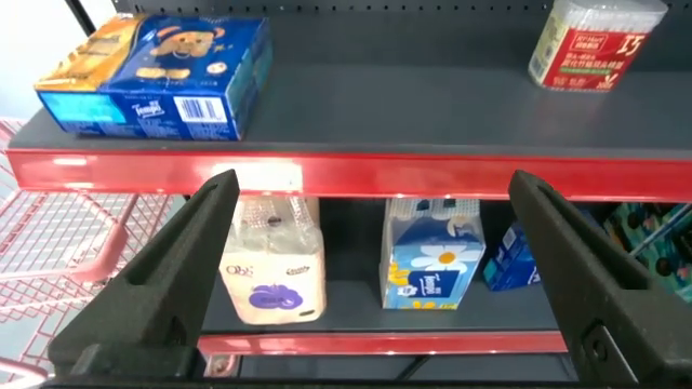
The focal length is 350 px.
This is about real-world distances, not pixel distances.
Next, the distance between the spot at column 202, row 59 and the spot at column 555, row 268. Around 30.1 cm
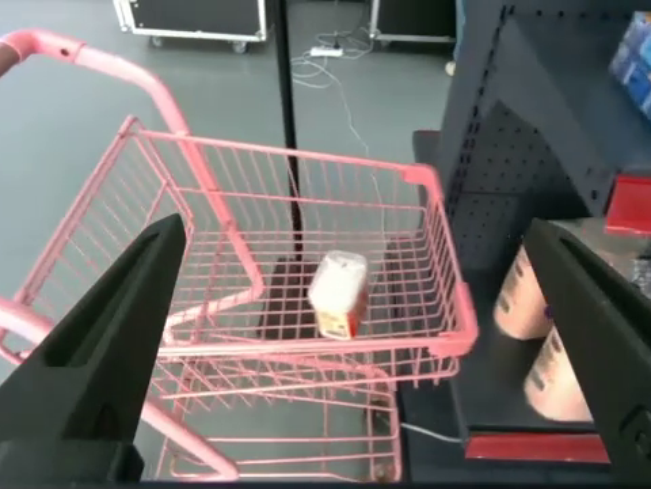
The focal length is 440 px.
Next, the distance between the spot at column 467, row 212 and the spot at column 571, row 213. Around 16.0 cm
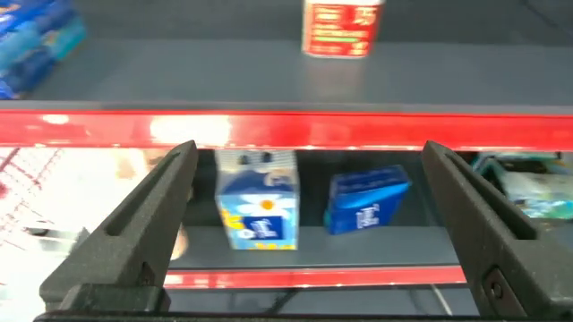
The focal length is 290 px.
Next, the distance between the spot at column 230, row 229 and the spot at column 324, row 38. Around 38.4 cm
